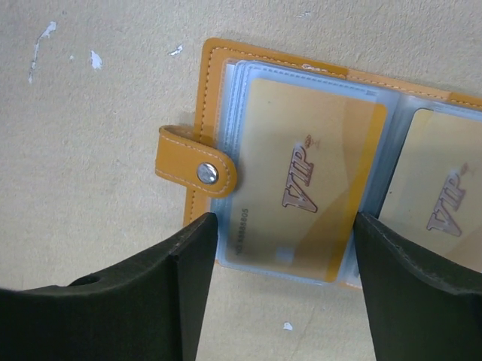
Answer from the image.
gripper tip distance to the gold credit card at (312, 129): 43 millimetres
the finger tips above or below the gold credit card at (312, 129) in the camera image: below
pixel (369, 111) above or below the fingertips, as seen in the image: above
